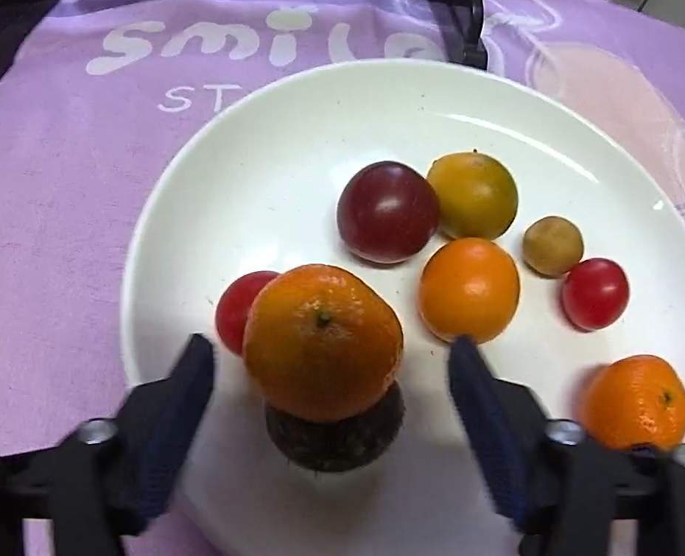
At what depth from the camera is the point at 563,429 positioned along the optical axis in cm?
7.9

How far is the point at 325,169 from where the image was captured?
0.672 feet

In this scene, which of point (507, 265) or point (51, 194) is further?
point (51, 194)

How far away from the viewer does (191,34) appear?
0.256 m

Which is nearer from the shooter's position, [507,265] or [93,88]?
[507,265]

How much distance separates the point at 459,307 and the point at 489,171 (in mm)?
61

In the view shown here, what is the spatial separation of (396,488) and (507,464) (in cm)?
7.6

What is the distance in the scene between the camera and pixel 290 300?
4.48 inches

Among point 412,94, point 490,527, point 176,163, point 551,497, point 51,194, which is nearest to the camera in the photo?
point 551,497

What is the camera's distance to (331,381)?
0.111 metres

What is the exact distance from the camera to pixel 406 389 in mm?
162

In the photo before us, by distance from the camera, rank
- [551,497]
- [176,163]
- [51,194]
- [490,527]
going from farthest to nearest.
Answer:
1. [51,194]
2. [176,163]
3. [490,527]
4. [551,497]

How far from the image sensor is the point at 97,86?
0.225 meters

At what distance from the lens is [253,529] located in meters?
0.114

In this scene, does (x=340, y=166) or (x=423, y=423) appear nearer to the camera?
(x=423, y=423)

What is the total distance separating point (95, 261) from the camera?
17.4cm

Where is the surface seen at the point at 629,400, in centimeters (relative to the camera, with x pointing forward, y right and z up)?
(12.9, 9.8, -4.4)

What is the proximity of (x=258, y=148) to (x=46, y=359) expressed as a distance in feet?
0.421

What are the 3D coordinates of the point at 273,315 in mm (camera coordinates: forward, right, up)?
(113, -17, -10)

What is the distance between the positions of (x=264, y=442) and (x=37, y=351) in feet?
0.327

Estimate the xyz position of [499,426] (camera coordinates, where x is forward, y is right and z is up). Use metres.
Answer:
(0.085, 0.032, -0.031)

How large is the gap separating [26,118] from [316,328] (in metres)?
0.231

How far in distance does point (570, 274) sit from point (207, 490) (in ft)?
0.516
